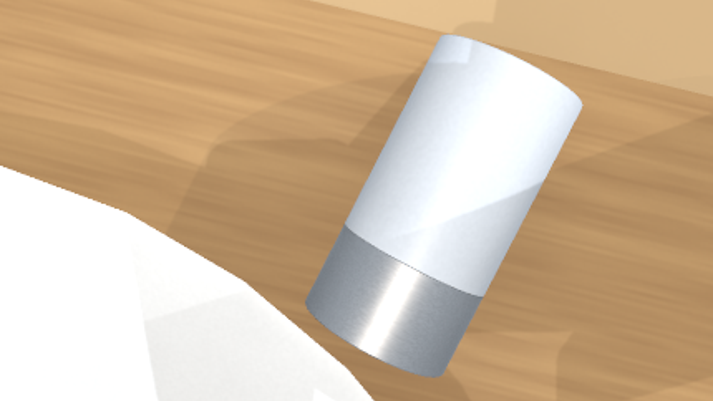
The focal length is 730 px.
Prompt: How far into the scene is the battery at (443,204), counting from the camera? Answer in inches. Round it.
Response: The battery at (443,204) sits about 4 inches away.

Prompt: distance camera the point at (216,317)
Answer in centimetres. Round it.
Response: Maybe 12 centimetres.

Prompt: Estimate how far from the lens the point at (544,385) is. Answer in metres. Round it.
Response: It's roughly 0.13 metres from the lens.

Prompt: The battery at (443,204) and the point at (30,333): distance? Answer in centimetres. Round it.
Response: Looks like 7 centimetres.

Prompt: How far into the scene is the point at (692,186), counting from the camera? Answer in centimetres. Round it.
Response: Around 13 centimetres.

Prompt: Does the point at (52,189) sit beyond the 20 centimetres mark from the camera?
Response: no

